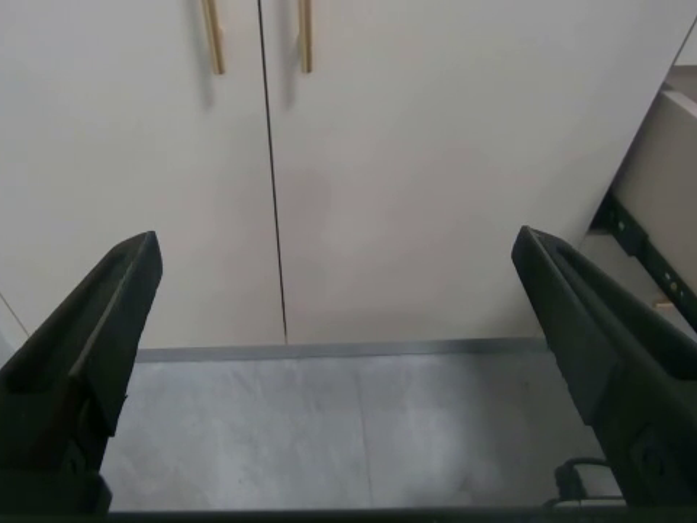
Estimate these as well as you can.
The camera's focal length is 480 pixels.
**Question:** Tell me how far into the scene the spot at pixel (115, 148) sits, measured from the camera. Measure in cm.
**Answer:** 49.0 cm

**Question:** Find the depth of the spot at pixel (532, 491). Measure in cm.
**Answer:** 75.4 cm

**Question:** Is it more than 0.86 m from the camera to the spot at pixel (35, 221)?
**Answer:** nope

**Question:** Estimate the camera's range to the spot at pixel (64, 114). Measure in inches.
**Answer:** 17.9 in

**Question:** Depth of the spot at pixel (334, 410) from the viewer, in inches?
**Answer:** 32.6 in

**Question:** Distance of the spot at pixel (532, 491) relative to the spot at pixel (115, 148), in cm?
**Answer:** 76.5 cm

